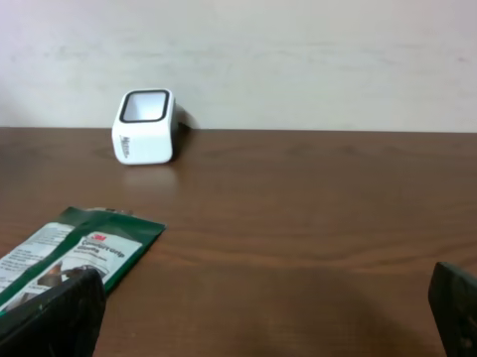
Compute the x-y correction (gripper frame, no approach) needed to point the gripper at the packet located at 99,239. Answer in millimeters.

left: 168 mm, then down: 125 mm

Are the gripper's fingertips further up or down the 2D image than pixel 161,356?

up

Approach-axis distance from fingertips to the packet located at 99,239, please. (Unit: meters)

0.20 m

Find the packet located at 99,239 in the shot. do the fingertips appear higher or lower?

lower

